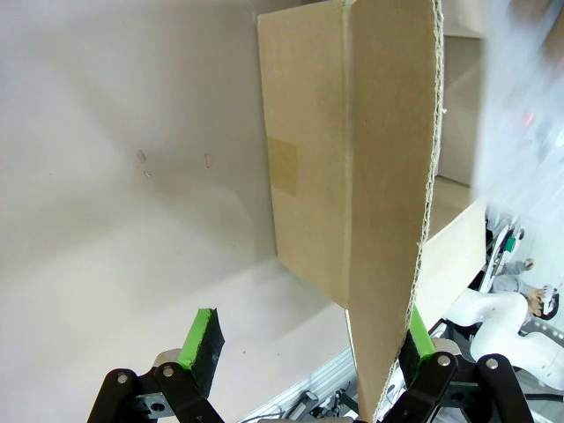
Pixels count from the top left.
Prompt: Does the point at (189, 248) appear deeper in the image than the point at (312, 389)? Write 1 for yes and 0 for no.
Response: 0

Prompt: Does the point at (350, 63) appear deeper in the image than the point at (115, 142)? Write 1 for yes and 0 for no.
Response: 0

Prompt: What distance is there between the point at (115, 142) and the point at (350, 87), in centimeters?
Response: Straight line: 16.5 centimeters.

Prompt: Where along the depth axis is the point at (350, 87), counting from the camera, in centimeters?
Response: The point at (350, 87) sits about 17.2 centimeters away.

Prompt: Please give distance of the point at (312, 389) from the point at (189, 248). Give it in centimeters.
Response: Straight line: 77.0 centimeters.

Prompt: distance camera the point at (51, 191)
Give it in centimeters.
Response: The camera is 18.8 centimeters from the point at (51, 191).

